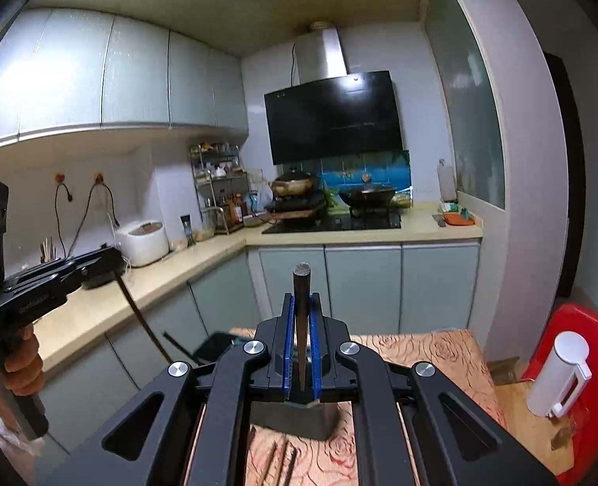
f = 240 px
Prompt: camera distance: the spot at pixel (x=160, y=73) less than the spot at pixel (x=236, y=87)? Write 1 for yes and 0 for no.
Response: 1

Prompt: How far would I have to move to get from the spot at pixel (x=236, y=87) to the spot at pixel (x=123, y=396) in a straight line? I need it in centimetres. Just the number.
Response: 195.5

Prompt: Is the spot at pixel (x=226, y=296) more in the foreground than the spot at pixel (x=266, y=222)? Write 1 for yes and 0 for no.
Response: 1

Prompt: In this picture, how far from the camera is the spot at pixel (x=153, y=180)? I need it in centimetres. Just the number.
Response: 116.2

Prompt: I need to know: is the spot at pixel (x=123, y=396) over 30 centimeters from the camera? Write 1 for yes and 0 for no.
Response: 1

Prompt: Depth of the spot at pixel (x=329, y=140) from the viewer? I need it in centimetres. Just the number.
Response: 140.0

